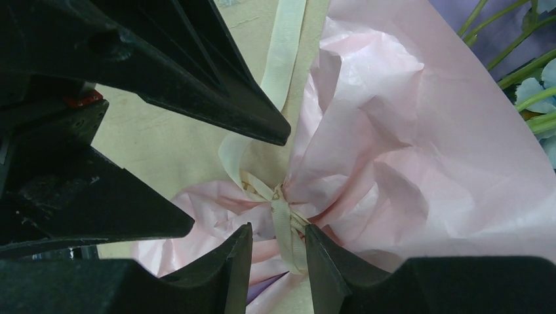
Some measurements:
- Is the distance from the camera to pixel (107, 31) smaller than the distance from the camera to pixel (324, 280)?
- yes
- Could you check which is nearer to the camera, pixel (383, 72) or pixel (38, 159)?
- pixel (383, 72)
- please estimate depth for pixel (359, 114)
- 10.6 centimeters
